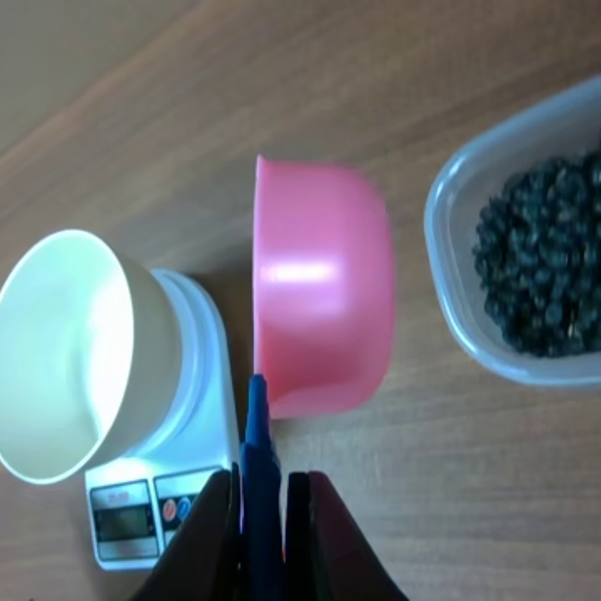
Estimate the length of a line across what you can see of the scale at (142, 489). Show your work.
Physical span ≈ 20.8 cm
Opposite edges: (127, 568), (214, 304)
Apparent span = √((214 - 127)² + (568 - 304)²) = 278 px
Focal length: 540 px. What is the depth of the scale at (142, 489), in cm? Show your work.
Depth = focal length × physical span / apparent span = 540 × 20.8 / 278 = 40.4 cm
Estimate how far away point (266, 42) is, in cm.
44.2
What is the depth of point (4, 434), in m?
0.38
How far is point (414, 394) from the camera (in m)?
0.32
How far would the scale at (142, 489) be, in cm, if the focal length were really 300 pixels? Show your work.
Depth = focal length × physical span / apparent span = 300 × 20.8 / 278 = 22.4 cm
